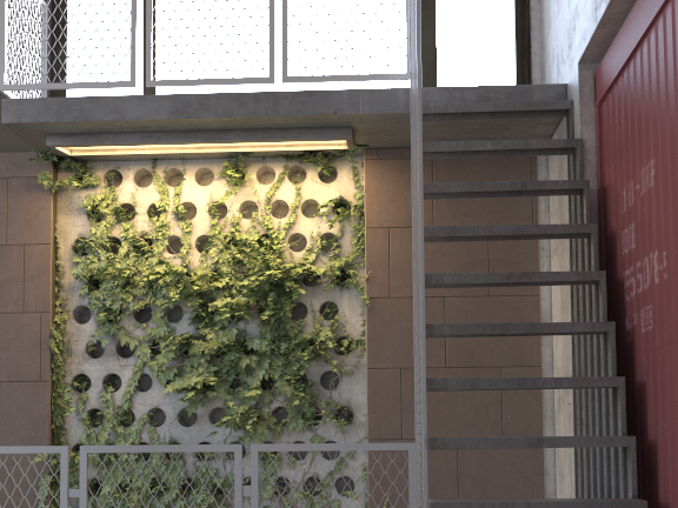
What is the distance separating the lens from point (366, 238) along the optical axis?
7411 millimetres

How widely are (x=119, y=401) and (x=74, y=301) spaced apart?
2.68 feet

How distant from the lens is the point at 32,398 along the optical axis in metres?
7.38

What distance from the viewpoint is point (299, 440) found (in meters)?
7.37

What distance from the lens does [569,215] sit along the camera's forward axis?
6538 mm

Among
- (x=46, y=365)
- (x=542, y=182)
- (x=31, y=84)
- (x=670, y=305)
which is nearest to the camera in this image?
(x=670, y=305)

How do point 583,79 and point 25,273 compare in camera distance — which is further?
point 25,273

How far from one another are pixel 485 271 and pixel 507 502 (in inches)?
114

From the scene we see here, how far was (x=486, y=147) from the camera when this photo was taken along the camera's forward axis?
627 centimetres

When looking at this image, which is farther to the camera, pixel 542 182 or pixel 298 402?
pixel 298 402

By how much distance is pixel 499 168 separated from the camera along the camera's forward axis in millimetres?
7451

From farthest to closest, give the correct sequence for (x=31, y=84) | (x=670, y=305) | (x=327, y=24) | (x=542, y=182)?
(x=327, y=24) → (x=31, y=84) → (x=542, y=182) → (x=670, y=305)

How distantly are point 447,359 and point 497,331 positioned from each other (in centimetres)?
193

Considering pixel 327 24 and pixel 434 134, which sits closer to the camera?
pixel 434 134

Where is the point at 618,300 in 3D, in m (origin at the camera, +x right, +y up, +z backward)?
(1.54, -0.26, -5.70)

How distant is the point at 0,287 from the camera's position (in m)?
7.53

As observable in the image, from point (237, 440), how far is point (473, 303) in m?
1.96

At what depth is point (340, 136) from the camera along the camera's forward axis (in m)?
6.99

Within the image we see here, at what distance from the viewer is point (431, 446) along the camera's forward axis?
16.0 ft

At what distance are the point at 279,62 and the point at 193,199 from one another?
3.96 feet

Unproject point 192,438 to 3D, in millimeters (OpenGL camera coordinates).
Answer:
(-1066, -1339, -7410)

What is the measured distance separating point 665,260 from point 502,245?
2.60m

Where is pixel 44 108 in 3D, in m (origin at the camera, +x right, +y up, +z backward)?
(-1.92, 0.94, -6.83)
